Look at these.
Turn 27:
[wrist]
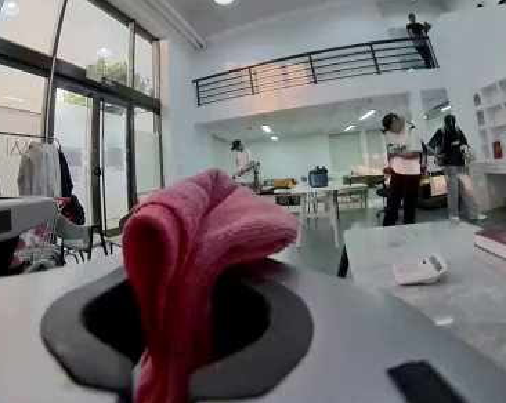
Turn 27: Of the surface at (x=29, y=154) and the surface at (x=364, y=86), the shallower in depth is the surface at (x=29, y=154).
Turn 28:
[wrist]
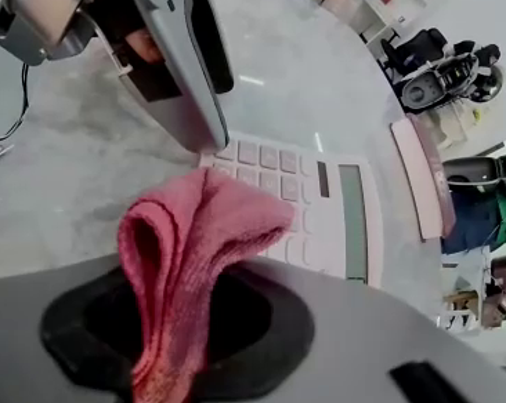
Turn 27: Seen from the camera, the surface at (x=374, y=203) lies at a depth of 5.18 m.
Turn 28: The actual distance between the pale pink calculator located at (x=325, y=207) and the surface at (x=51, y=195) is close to 0.19 m.
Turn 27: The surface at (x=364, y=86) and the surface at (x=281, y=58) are 2.03 m apart.
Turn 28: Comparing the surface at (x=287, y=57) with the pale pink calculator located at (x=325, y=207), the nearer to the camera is the pale pink calculator located at (x=325, y=207).
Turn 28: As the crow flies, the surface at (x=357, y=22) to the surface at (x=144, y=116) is 4.41 m.
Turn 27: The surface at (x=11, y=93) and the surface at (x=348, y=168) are 10.16 m apart.
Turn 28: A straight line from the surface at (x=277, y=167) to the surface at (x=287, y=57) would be 0.19 m long.
